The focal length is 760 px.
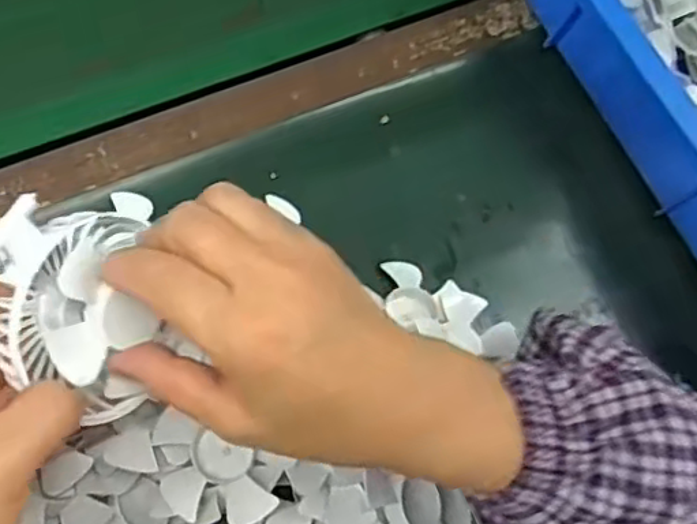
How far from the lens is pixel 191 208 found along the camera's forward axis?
0.292 metres

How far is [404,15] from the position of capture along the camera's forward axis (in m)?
0.580

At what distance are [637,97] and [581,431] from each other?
272 mm

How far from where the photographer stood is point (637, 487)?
0.316 m

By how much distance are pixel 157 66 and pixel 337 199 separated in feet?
0.658

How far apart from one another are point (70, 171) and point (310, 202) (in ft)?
0.521

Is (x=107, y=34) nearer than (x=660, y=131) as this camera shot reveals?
No

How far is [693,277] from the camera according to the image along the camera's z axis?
550 millimetres

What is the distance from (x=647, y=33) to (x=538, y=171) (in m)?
0.109

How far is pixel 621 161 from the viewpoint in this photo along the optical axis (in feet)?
1.845

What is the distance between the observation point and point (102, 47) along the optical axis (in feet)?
1.882

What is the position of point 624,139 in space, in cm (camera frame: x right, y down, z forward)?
(18.2, -8.5, 55.5)

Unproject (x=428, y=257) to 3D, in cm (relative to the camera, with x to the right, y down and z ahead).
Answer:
(4.8, -0.4, 50.9)

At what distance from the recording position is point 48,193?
1.537 feet

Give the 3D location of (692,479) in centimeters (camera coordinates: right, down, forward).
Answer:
(12.7, 8.2, 32.6)

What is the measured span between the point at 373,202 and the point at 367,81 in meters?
0.092

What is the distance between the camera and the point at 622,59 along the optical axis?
510 millimetres

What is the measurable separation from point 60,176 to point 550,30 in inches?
14.15

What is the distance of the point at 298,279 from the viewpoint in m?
0.282
